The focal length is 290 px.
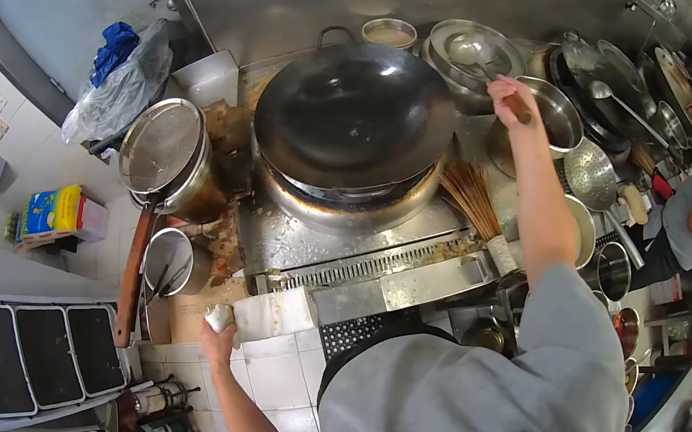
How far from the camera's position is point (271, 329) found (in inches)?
22.37

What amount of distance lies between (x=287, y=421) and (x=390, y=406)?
1236 millimetres

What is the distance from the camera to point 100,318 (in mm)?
753

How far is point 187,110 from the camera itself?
1.742 ft

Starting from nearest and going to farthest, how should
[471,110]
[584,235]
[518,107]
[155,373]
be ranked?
[518,107]
[584,235]
[471,110]
[155,373]

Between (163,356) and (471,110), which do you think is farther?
(163,356)

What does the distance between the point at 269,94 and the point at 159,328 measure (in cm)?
64.5

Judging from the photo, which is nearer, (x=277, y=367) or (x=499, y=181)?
(x=499, y=181)

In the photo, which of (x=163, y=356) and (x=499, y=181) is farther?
(x=163, y=356)

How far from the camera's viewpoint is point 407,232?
0.706 m

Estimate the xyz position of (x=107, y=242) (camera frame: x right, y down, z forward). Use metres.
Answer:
(-1.509, 0.164, 1.327)

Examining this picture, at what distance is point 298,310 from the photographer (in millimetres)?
577

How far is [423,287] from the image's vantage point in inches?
23.33

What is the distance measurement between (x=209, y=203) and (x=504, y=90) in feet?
2.297

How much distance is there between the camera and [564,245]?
0.989 ft

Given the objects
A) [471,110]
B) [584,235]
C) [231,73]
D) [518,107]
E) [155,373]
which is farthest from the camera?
[155,373]

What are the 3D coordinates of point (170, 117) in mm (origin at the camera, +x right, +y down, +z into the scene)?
(-410, -231, 545)

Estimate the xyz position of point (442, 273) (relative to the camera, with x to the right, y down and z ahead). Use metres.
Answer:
(0.212, 0.127, 0.591)

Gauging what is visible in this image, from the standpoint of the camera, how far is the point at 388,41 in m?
0.847

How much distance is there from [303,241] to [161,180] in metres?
0.380

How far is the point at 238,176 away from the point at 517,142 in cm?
67.2

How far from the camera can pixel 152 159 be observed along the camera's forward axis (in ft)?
1.759

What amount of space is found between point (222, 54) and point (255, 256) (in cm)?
73.4
